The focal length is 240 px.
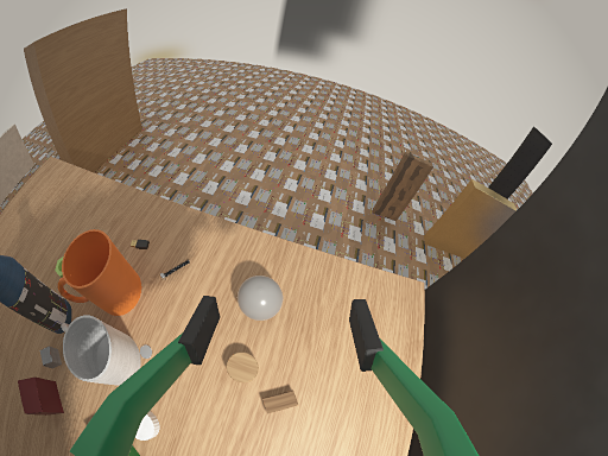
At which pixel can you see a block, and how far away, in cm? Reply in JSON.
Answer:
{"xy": [280, 401], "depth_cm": 25.1}

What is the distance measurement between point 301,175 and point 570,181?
186.2 centimetres

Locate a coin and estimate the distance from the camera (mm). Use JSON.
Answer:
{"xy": [146, 352], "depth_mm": 257}

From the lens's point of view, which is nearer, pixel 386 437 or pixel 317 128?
pixel 386 437

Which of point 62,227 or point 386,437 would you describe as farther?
point 62,227

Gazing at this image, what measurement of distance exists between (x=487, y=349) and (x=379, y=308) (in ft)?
0.637

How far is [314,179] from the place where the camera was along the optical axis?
1936 millimetres

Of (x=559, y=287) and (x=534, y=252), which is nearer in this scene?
(x=559, y=287)

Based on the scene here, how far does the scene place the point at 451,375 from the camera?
0.891 ft

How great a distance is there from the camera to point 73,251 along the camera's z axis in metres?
0.221

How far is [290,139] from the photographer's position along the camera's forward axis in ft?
7.372

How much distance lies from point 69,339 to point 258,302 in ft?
0.887

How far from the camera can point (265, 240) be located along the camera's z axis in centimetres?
41.5

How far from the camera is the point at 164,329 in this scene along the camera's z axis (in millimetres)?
287

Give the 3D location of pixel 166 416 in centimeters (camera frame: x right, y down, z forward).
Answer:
(-18.5, 25.3, 21.2)

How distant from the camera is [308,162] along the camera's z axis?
6.791 feet

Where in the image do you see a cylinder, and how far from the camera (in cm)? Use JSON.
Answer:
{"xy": [242, 367], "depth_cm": 26.4}

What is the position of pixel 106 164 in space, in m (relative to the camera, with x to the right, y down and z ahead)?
(-1.838, -0.591, 1.629)

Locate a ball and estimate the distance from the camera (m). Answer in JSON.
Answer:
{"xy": [260, 298], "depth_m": 0.288}

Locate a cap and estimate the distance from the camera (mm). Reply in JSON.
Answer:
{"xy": [149, 428], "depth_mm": 181}

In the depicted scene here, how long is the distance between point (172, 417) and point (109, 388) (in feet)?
0.350

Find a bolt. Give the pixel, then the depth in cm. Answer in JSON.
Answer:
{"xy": [173, 270], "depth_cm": 33.7}

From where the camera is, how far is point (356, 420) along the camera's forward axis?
0.257 meters
